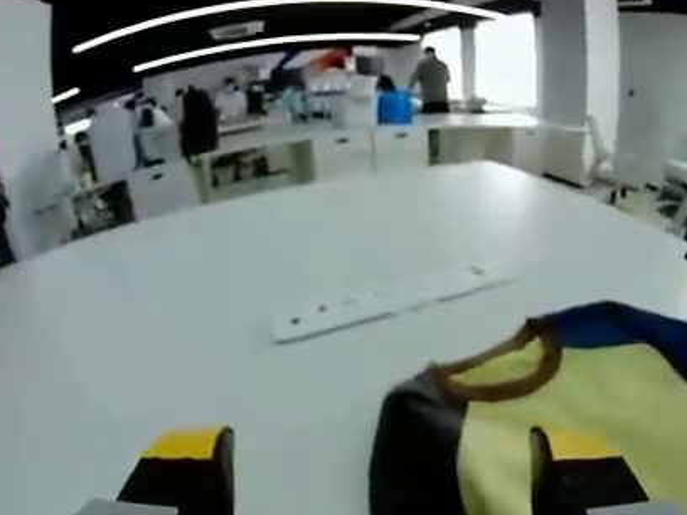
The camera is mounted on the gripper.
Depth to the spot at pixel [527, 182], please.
31.4 inches, roughly.

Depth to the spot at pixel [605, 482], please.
2.2 inches, roughly.

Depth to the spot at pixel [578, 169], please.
109.2 inches, roughly.

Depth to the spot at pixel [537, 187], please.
29.8 inches, roughly.

